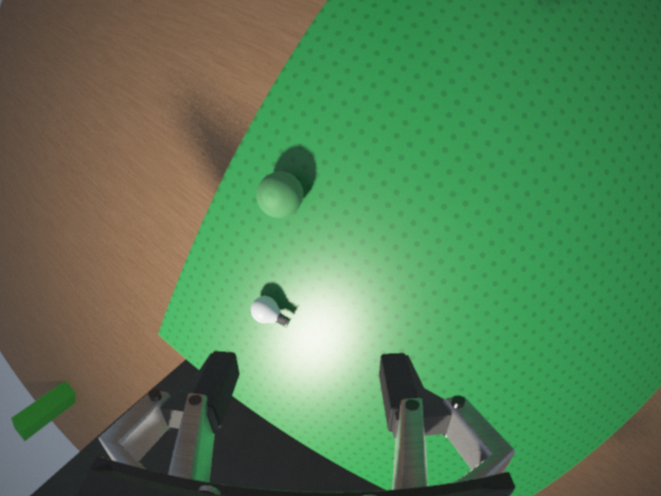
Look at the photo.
Which has more distance from the camera: the bulb at 268,311 or the ball at 279,194? Answer in a sentence.
Answer:
In this photo, of the ball at 279,194 and the bulb at 268,311, the more distant one is the bulb.
Depth of the surface at 286,486 from the viewer? Answer in a sentence.
Answer:
From where the picture was taken, the surface at 286,486 is about 0.714 m away.
is the camera less than 0.2 m away from the surface at 314,165
Answer:
No.
How far do you reckon the ball at 279,194 is from the bulb at 268,311? Answer in a sentence.
Answer:
Between the ball at 279,194 and the bulb at 268,311, the distance is 0.163 m.
Who is nearer to the camera, the surface at 140,111 or the surface at 632,87? Answer in a sentence.
Answer:
For the surface at 140,111 versus the surface at 632,87, closer to the camera is the surface at 632,87.
